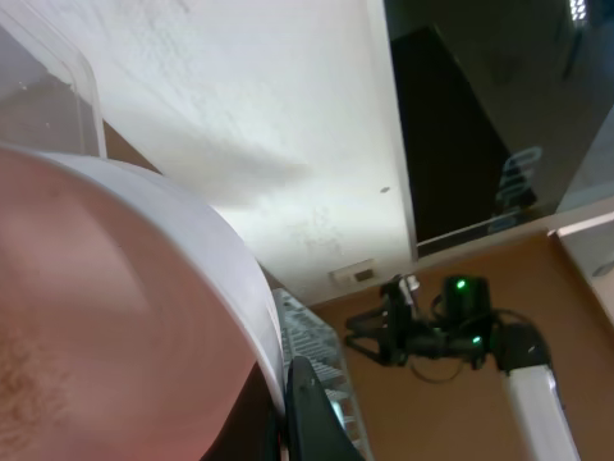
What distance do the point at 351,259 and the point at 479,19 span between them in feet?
2.158

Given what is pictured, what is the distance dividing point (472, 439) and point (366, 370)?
331mm

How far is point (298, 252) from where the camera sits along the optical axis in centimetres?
102.4

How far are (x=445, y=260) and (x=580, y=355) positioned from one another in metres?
0.442

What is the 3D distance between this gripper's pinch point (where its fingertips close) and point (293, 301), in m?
0.702

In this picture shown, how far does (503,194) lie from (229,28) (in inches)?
37.19

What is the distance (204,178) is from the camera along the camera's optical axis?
0.688 metres

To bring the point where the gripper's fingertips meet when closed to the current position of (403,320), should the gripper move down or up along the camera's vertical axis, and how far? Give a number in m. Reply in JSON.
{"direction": "down", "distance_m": 0.102}

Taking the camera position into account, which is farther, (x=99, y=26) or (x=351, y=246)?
(x=351, y=246)

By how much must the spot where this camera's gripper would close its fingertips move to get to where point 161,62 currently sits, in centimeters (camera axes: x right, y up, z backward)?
(-16.7, 23.4, -38.9)

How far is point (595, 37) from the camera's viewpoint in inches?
28.80

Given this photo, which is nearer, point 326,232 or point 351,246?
point 326,232

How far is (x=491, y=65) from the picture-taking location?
0.723 m

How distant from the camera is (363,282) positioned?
1.319 m

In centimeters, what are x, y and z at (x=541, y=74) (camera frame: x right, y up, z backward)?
(43.0, 28.5, -77.9)

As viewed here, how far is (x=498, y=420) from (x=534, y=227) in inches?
23.81

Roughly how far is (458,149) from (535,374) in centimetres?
49.8

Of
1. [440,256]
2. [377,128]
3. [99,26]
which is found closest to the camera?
[99,26]

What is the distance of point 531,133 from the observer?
0.939m

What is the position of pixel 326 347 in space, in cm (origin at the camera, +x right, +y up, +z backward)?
(4.8, -29.3, -104.4)

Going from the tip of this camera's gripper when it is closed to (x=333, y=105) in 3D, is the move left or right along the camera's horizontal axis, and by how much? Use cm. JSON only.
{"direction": "right", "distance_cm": 4.4}

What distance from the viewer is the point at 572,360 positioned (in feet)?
3.849

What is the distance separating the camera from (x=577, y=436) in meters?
1.087

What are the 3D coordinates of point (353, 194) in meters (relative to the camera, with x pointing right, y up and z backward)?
(0.094, 0.074, -0.852)

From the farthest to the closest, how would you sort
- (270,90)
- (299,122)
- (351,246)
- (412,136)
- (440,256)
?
(440,256) → (351,246) → (412,136) → (299,122) → (270,90)

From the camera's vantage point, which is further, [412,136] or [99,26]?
[412,136]

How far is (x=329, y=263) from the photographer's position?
112.7cm
